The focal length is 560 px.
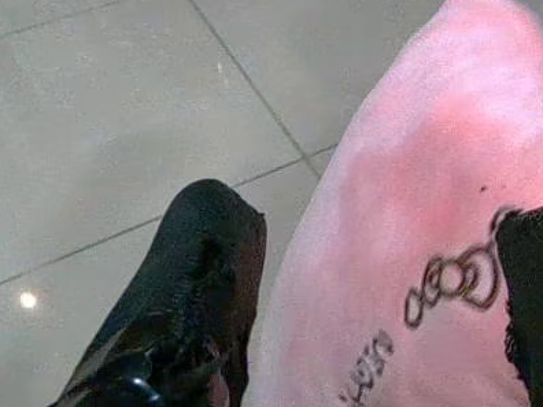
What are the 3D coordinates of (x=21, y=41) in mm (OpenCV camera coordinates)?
(-433, -284, 1021)

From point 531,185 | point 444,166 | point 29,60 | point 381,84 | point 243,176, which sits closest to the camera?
point 531,185

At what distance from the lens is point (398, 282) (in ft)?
0.846

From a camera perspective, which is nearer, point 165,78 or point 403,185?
point 403,185

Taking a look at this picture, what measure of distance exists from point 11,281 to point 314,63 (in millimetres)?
501

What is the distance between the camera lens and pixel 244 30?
37.13 inches

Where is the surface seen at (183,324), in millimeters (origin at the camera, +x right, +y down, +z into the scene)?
(-10, 14, 67)

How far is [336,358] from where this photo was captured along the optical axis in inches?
12.41

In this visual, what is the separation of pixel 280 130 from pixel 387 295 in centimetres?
52.9

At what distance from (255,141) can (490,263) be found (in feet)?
1.908

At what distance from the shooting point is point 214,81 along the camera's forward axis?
86.6 centimetres

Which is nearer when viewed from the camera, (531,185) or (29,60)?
(531,185)

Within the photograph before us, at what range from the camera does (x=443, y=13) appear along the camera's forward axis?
320 millimetres

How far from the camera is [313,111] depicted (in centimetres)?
78.7

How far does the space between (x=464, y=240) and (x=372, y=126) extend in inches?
4.42

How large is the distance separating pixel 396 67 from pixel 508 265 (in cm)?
24.2

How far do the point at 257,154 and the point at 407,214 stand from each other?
50.5 cm

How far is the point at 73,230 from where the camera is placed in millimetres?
718

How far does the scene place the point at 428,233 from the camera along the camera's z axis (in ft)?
0.788

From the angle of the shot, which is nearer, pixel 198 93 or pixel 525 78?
pixel 525 78

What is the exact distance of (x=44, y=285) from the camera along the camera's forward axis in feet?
2.213

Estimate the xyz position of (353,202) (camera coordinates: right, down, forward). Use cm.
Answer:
(4.6, -0.1, 31.2)

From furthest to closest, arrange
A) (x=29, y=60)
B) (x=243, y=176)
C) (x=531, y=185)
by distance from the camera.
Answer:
(x=29, y=60) → (x=243, y=176) → (x=531, y=185)
